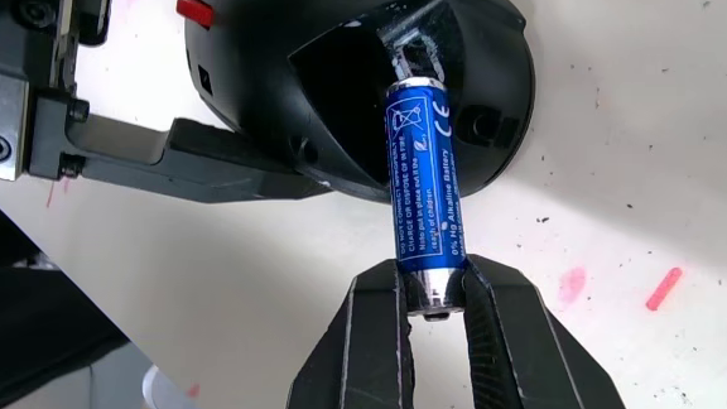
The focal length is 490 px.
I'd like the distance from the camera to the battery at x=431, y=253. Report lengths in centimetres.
Approx. 9.6 centimetres

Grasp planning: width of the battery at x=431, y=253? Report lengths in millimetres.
Approx. 14 millimetres

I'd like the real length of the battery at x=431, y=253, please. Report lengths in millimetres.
Approx. 51 millimetres

